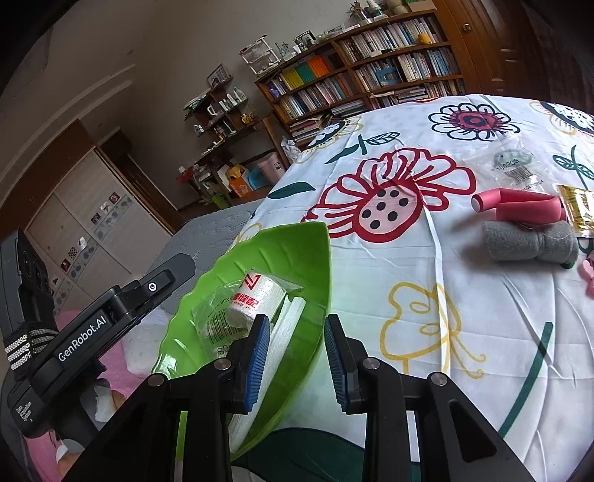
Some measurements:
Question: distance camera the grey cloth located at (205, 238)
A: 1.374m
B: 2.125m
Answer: A

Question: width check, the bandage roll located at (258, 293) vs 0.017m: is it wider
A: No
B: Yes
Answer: B

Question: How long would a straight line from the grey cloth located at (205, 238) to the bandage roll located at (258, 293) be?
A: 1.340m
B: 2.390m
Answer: A

